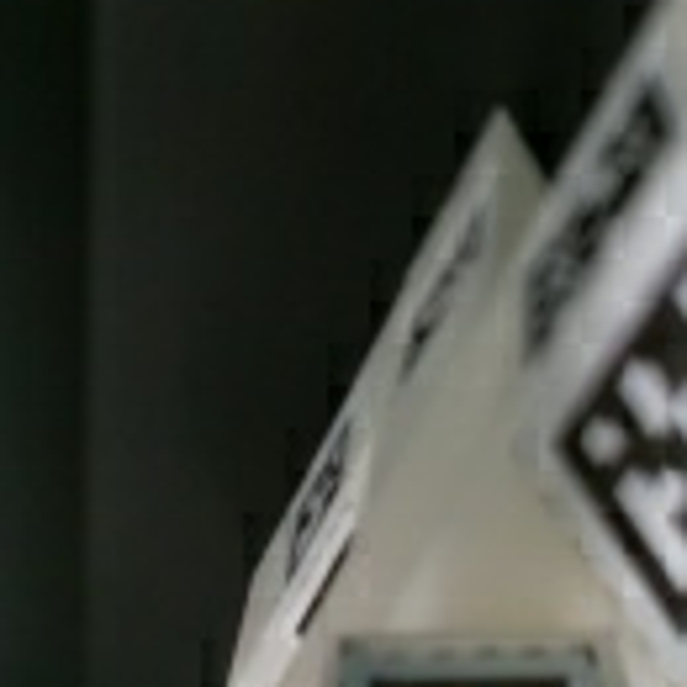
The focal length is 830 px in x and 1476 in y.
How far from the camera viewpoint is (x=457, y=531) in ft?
0.321

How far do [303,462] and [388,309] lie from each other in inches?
1.28

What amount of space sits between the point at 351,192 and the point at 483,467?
10.3 centimetres

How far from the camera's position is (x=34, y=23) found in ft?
0.657

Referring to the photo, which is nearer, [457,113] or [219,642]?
[457,113]

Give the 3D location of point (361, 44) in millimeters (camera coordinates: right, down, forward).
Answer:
(4, -37, 185)

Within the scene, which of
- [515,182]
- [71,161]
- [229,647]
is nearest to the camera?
[515,182]

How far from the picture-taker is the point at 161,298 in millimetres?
209

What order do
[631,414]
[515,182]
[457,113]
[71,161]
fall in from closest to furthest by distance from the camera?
[631,414], [515,182], [457,113], [71,161]

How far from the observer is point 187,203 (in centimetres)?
20.2

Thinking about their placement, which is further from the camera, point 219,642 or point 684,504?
point 219,642

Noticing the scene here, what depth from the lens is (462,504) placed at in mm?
97

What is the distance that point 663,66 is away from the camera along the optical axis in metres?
0.094

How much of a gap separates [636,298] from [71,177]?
0.155 m

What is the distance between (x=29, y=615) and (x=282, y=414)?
0.083 metres

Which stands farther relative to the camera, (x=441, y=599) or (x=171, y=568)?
(x=171, y=568)

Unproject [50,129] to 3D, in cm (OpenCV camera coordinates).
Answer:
(-6.8, -2.8, 20.5)

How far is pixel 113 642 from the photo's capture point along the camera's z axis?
0.234 m

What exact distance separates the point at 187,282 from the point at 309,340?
0.100 ft

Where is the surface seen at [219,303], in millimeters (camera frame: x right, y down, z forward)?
(-30, -5, 206)

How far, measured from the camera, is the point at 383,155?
0.621ft

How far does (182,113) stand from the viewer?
0.648ft
